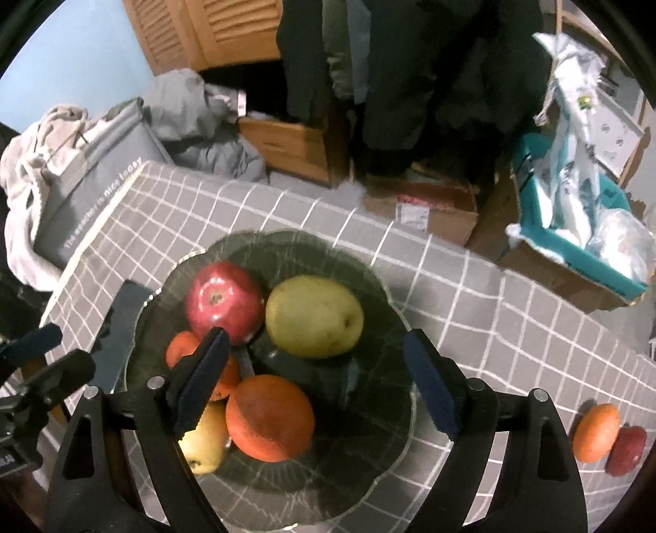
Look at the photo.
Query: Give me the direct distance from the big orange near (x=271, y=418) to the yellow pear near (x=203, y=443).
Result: ~6.0 centimeters
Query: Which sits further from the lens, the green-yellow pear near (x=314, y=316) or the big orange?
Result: the green-yellow pear
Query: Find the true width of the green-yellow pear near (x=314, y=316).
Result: ~7.3 centimeters
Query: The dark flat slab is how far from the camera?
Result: ~24.3 centimeters
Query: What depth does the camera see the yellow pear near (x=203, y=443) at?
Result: ~13.3 centimeters
